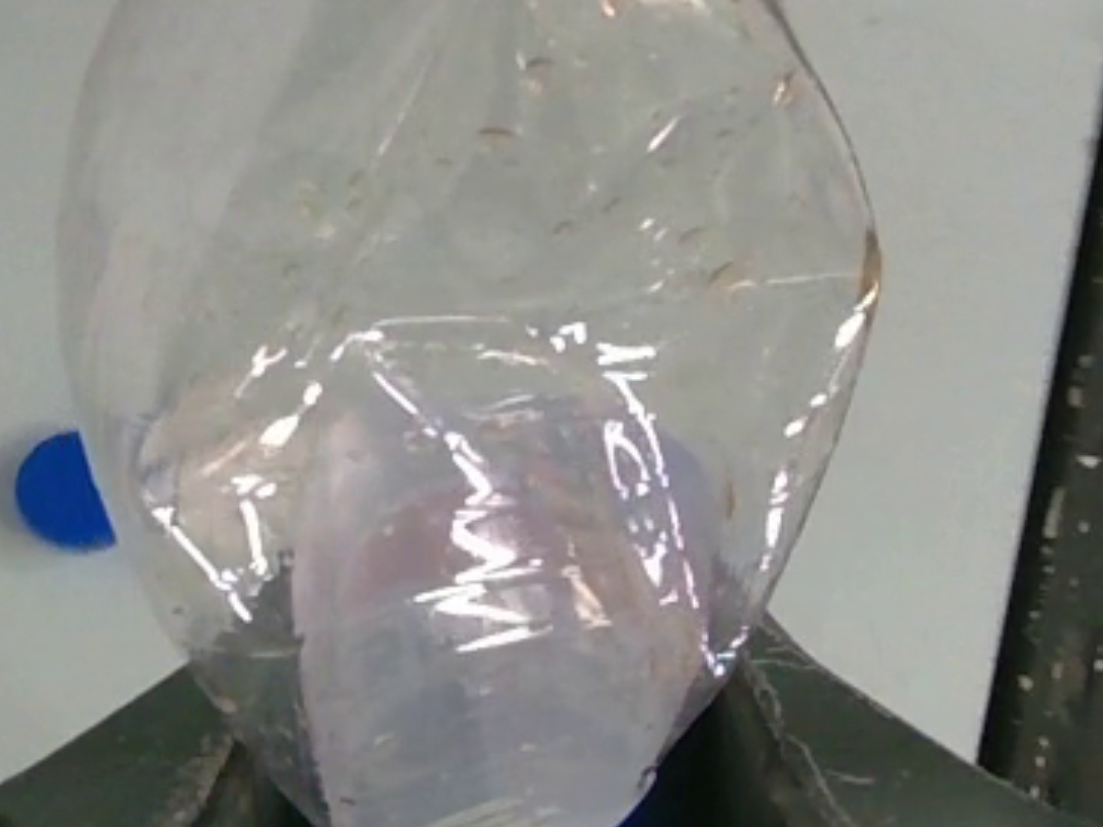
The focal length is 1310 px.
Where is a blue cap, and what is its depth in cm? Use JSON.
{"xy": [56, 484], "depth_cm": 32.4}
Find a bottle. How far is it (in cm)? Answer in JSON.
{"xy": [475, 266], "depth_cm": 8.5}
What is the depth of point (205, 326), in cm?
8.2
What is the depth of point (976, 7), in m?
0.383
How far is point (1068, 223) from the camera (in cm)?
37.2
